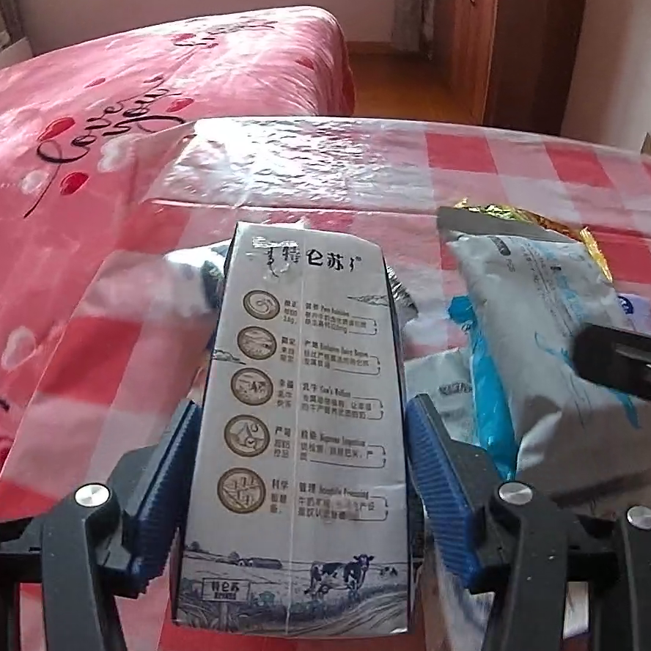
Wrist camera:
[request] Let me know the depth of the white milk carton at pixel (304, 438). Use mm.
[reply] Its depth is about 103 millimeters.
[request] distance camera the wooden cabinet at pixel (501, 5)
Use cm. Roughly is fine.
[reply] Approximately 107 centimeters.
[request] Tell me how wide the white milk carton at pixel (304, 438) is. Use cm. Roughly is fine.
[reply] Maybe 5 centimeters.
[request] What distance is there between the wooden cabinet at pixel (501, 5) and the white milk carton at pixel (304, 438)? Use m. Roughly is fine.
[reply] About 1.46 meters, straight-line.
